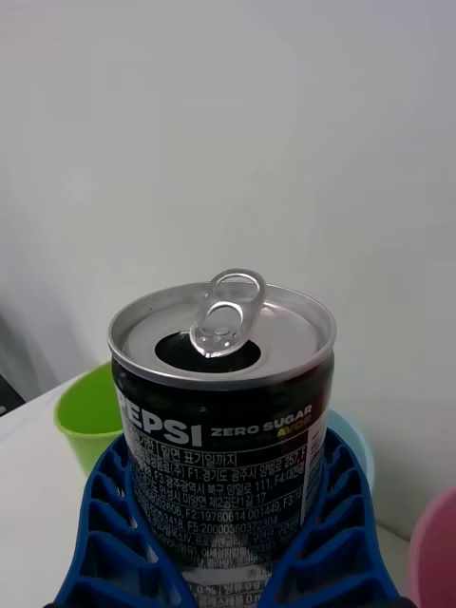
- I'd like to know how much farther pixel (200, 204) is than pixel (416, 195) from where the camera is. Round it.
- By about 15 centimeters.
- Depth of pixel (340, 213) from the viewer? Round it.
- About 28 centimeters from the camera.
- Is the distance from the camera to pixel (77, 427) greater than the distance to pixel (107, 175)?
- no
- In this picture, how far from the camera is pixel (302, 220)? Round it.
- Roughly 31 centimeters from the viewpoint.
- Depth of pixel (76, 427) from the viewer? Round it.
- 40 centimeters or so.
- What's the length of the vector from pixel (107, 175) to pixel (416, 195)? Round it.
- Just about 40 centimeters.
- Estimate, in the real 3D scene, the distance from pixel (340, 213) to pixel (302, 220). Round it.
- I'd say 4 centimeters.
